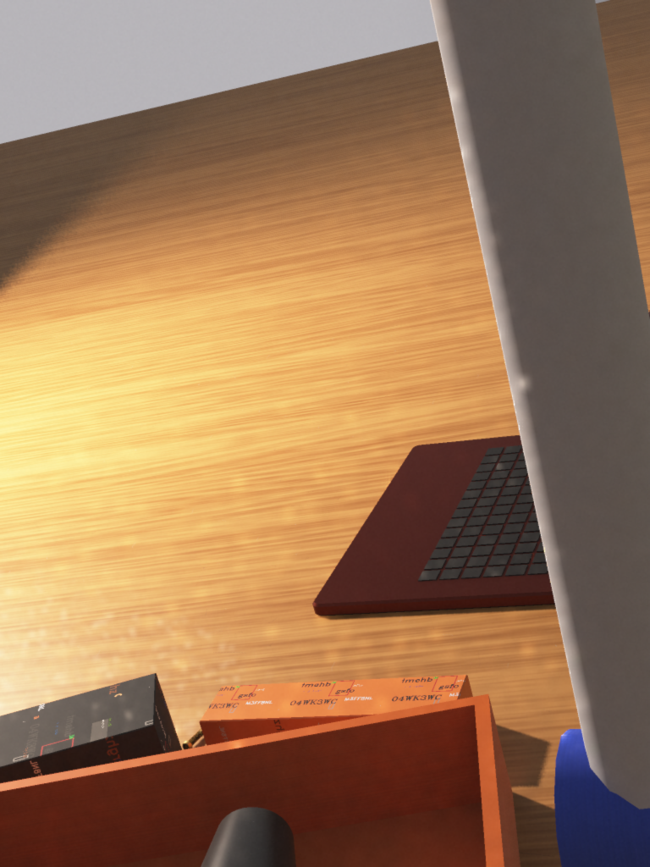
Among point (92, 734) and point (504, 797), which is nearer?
point (504, 797)

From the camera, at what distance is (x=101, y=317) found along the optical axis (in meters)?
2.38

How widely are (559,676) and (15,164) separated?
4074 mm

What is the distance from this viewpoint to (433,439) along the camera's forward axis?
4.880ft

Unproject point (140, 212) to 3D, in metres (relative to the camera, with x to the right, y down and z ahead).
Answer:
(-0.431, -0.514, 3.242)

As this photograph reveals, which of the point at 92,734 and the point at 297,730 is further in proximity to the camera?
the point at 92,734

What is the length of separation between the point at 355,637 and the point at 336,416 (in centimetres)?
53.1

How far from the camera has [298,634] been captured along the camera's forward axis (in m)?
1.16

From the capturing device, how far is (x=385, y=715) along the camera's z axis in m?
0.88

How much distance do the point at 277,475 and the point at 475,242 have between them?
33.11 inches

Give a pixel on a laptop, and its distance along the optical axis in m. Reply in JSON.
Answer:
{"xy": [446, 537], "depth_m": 1.233}

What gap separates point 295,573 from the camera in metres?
1.27

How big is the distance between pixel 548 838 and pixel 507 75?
550mm

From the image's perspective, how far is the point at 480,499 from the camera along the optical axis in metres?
1.29

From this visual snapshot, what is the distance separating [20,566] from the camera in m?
1.45

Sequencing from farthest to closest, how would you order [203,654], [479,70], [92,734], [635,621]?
[203,654] → [92,734] → [635,621] → [479,70]

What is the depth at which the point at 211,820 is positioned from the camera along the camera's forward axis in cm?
90.8

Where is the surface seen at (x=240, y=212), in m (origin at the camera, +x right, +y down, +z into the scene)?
(-0.178, -0.465, 2.933)
